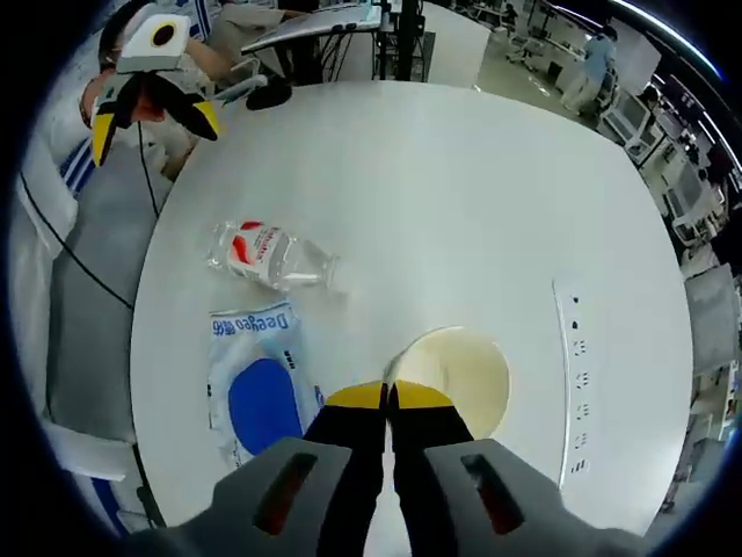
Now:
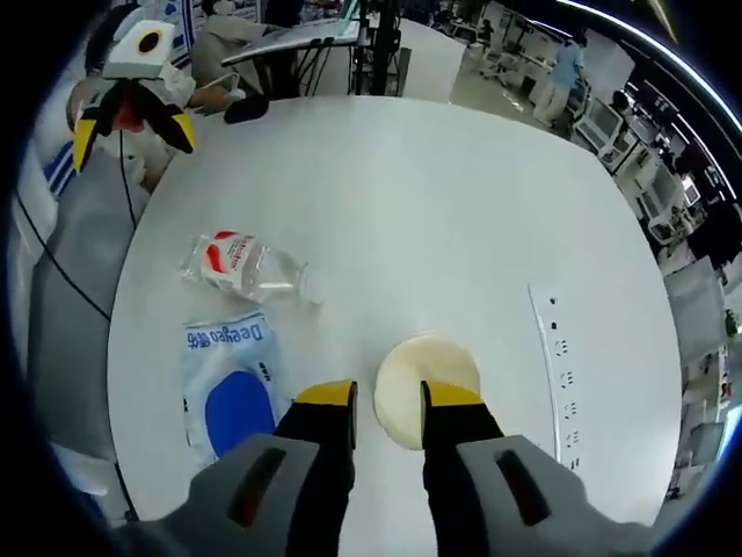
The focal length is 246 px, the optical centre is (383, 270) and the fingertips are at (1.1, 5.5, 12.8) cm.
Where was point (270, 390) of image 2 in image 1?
[294, 377]
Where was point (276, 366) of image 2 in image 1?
[301, 354]
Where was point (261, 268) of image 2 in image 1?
[288, 259]
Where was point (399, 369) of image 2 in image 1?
[423, 361]
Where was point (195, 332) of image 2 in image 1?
[220, 320]
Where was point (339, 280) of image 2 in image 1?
[366, 271]
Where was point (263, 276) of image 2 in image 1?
[290, 267]
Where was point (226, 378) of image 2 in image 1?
[251, 365]
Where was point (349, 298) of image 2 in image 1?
[376, 289]
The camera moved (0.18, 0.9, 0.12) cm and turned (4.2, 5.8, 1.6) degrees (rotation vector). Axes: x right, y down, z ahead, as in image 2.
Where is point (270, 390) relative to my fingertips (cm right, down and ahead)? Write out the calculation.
In image 1: (294, 377)
Lens distortion: too large to triangulate
Depth by eye ≈ 17.8 cm
Right of the camera ≈ -9.8 cm
Down from the camera ≈ 10.4 cm
From the fingertips = (right, down, depth) - fingertips = (-9.8, 10.4, 17.8) - (1.1, 5.5, 12.8) = (-10.9, 4.9, 5.0) cm
Is that point where the fingertips would close? no
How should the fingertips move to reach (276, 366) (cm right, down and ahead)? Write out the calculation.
In image 1: (301, 354)
Lens distortion: too large to triangulate
Depth by eye ≈ 18.7 cm
Right of the camera ≈ -9.3 cm
Down from the camera ≈ 8.3 cm
From the fingertips = (right, down, depth) - fingertips = (-9.3, 8.3, 18.7) - (1.1, 5.5, 12.8) = (-10.4, 2.8, 5.9) cm
Is that point where the fingertips would close? no
